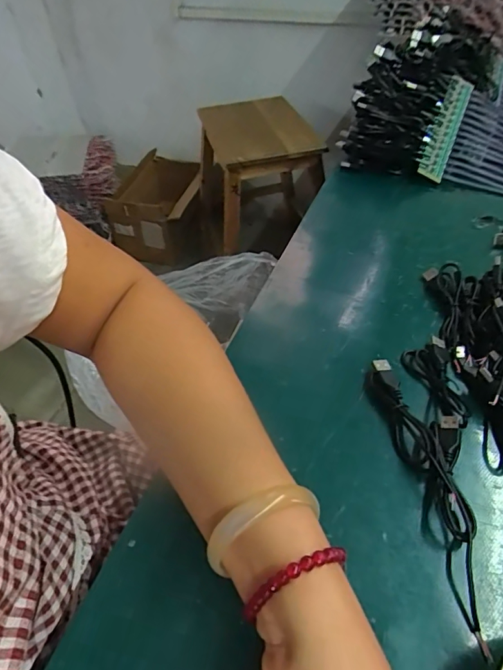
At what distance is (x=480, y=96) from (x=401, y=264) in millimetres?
306

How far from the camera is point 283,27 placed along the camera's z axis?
1.09m

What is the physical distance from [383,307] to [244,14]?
1.09 metres

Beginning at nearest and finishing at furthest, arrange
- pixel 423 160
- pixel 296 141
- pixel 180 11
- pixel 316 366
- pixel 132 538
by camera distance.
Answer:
pixel 132 538
pixel 316 366
pixel 423 160
pixel 296 141
pixel 180 11

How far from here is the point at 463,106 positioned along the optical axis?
1.812 feet

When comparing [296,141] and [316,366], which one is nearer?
[316,366]

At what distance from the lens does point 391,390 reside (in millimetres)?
327

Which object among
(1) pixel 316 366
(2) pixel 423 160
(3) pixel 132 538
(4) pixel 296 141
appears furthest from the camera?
(4) pixel 296 141

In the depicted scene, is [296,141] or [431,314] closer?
[431,314]

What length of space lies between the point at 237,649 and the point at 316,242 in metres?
0.37

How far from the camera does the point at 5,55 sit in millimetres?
1517

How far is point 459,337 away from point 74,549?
0.34m

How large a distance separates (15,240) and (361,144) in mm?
453

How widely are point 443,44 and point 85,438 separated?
0.65 m

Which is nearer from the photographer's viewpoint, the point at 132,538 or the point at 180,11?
the point at 132,538

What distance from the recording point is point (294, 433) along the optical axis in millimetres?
329

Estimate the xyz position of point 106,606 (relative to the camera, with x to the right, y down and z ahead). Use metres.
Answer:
(-0.082, 0.154, 0.247)

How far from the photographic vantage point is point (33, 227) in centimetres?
22.5

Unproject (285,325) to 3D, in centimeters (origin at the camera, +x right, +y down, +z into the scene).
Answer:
(3.1, -0.9, 39.5)

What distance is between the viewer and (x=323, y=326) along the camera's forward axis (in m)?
0.39

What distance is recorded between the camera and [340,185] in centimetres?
54.3

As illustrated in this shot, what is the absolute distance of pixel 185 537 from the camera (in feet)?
0.87

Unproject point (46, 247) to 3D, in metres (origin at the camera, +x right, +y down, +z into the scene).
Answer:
(-0.109, -0.046, 0.233)
